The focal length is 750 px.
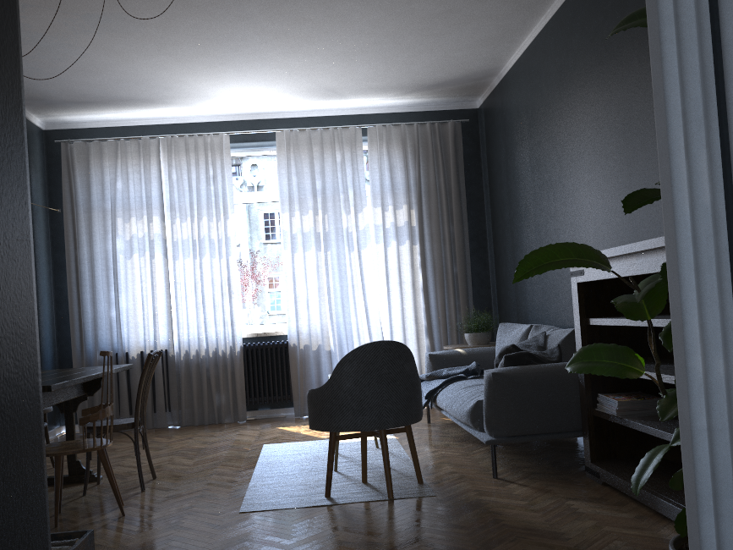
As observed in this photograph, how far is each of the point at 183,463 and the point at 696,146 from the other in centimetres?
494

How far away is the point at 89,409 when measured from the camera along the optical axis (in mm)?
4115

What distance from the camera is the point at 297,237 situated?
7237 millimetres

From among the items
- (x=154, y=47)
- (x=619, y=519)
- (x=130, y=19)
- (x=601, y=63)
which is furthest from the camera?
(x=154, y=47)

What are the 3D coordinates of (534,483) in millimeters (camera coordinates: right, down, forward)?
(884, 1096, 3915)

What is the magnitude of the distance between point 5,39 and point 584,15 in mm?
3873

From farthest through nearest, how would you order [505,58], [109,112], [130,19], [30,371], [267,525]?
[109,112] > [505,58] > [130,19] > [267,525] > [30,371]

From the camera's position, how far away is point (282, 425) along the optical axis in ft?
22.1

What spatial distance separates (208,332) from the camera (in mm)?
7111

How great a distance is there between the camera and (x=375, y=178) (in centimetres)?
736

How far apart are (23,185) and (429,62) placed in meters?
4.95

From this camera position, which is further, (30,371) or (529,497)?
(529,497)

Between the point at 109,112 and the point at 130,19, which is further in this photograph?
the point at 109,112

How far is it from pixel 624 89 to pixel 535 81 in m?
1.62

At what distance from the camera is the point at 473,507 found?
11.6ft

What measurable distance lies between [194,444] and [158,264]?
6.56 feet

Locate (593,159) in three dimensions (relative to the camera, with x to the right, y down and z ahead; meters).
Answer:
(1.43, -0.72, 4.73)

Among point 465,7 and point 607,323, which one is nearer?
point 607,323

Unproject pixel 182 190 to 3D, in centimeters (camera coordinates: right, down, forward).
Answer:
(-176, -80, 717)

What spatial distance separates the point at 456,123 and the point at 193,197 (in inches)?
105

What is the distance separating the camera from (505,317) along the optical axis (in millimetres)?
7078

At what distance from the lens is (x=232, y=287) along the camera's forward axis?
7.16m

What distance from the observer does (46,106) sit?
6.74 metres
